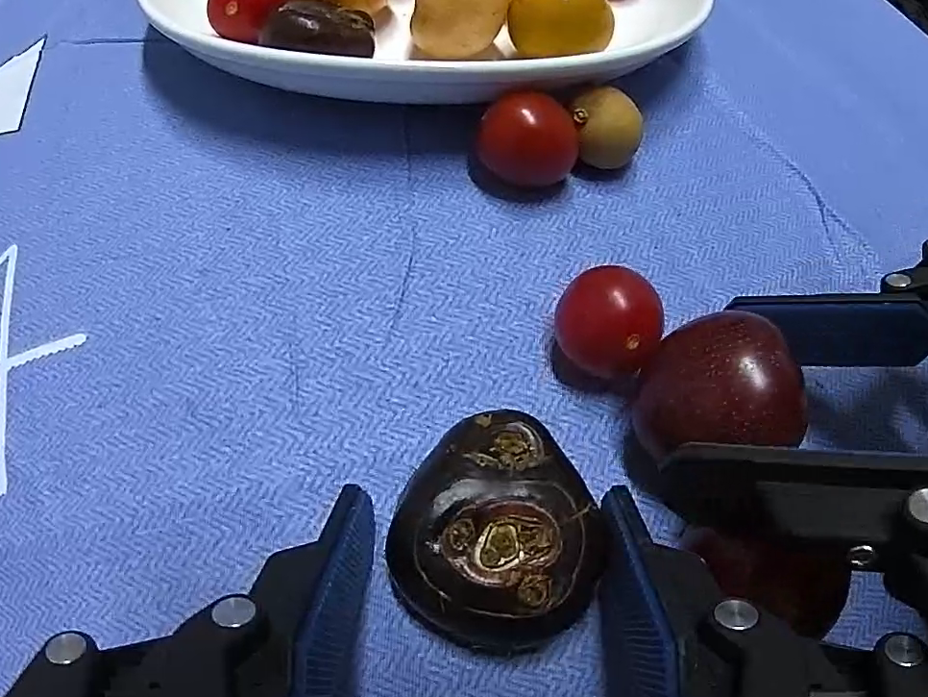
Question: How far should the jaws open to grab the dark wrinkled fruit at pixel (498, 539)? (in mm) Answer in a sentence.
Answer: Edge to edge, the dark wrinkled fruit at pixel (498, 539) spans 43 mm.

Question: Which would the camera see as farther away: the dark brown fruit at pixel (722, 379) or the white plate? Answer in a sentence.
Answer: Seen from the camera, of the dark brown fruit at pixel (722, 379) and the white plate the further one is the white plate.

